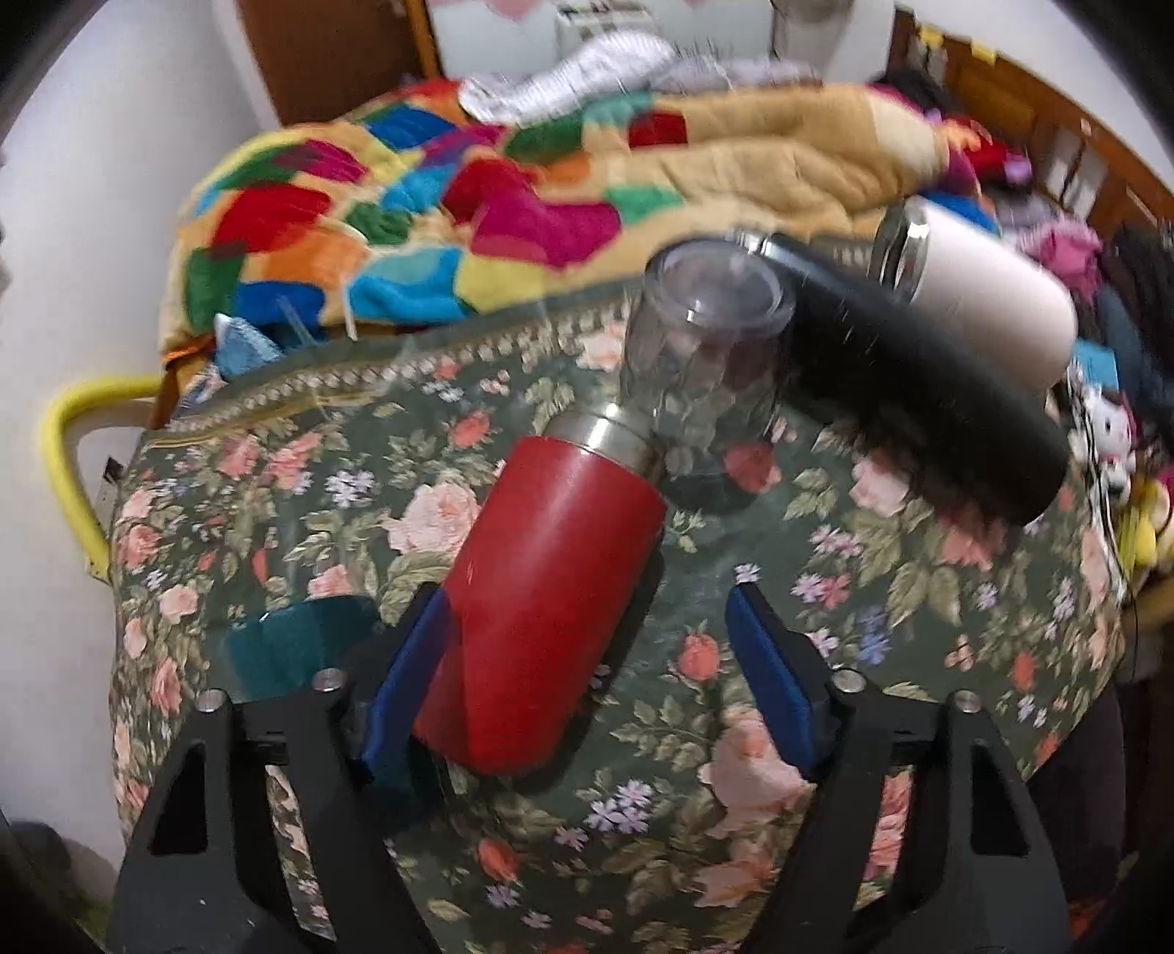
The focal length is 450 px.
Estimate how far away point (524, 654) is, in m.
0.12
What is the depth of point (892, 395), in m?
0.17
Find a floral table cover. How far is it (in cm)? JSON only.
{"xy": [344, 468], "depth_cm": 22.0}
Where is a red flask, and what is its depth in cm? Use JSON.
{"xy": [548, 568], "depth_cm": 13.0}
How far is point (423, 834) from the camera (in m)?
0.14
